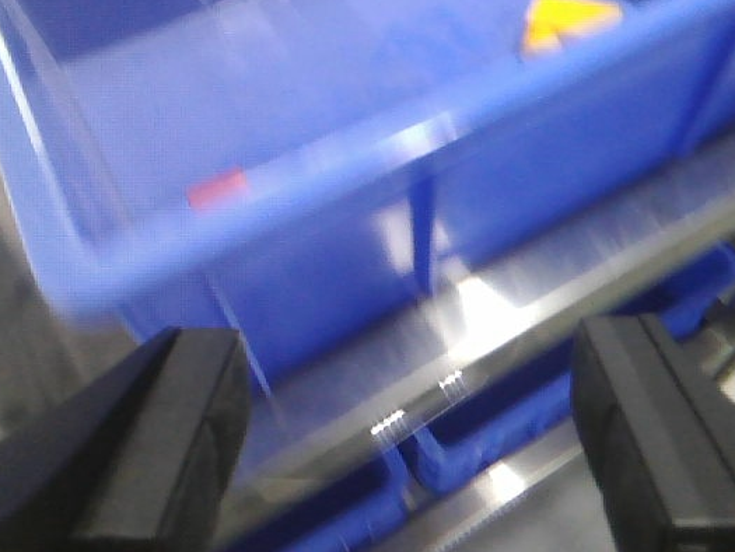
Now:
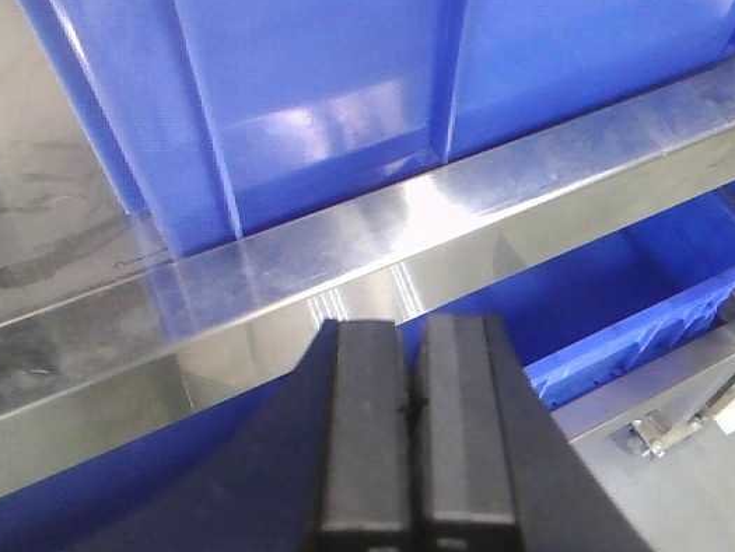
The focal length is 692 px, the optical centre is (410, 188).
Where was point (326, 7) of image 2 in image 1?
[320, 242]
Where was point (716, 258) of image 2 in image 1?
[697, 268]
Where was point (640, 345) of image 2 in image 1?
hidden
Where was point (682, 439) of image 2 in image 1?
hidden
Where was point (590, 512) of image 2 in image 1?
on the gripper
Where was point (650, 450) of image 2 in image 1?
hidden
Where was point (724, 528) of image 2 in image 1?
hidden
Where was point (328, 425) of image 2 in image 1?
on the gripper
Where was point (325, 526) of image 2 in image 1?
on the gripper
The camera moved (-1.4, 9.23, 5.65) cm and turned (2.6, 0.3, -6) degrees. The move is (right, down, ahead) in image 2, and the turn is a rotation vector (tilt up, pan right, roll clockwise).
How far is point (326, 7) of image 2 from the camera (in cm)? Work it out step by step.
In image 1: (320, 242)
Lens distortion: small
Corrected for the turn = (320, 242) rotated by (-2.6, -0.3, 6) degrees = (309, 264)
Parallax in y = 264 - 7 = 257 px
Pixels from centre = 264 - 188 = 76 px
Depth = (focal length * move down - pixels from centre * move ahead) / parallax = (692 * 9.23 - 76 * 5.65) / 257 = (6387.16 - 429.4) / 257 = 5957.76 / 257 = 23.2 cm
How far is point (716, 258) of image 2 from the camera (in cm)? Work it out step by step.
In image 1: (697, 268)
Lens distortion: small
Corrected for the turn = (697, 268) rotated by (-2.6, -0.3, 6) degrees = (683, 329)
Parallax in y = 329 - 258 = 71 px
Pixels from centre = 329 - 188 = 141 px
Depth = (focal length * move down - pixels from centre * move ahead) / parallax = (692 * 9.23 - 141 * 5.65) / 71 = (6387.16 - 796.65) / 71 = 5590.51 / 71 = 78.7 cm
